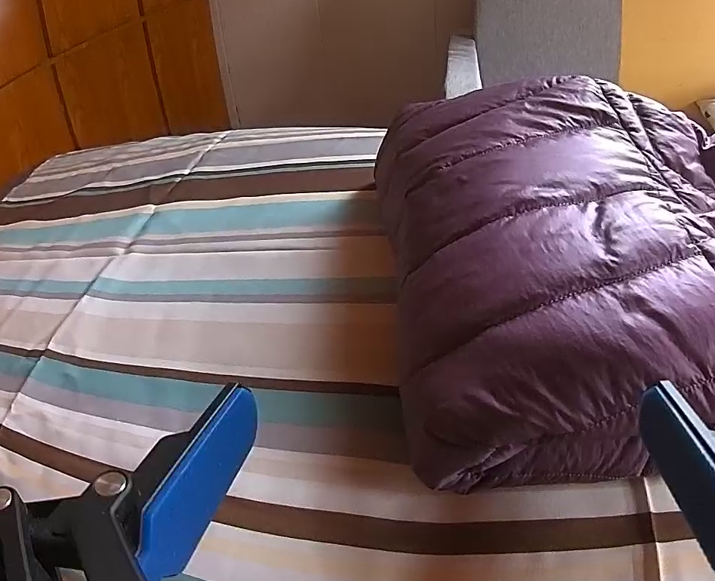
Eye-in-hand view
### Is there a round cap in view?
no

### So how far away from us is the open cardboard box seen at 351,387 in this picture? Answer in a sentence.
There isn't an open cardboard box in this view.

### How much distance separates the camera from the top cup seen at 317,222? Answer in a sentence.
I don't see any top cup in this image.

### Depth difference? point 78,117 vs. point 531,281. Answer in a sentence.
The difference in camera distance, point 78,117 minus point 531,281, is 79.4 centimetres.

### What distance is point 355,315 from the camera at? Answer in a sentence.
Point 355,315 lies at roughly 31.9 centimetres from the camera.

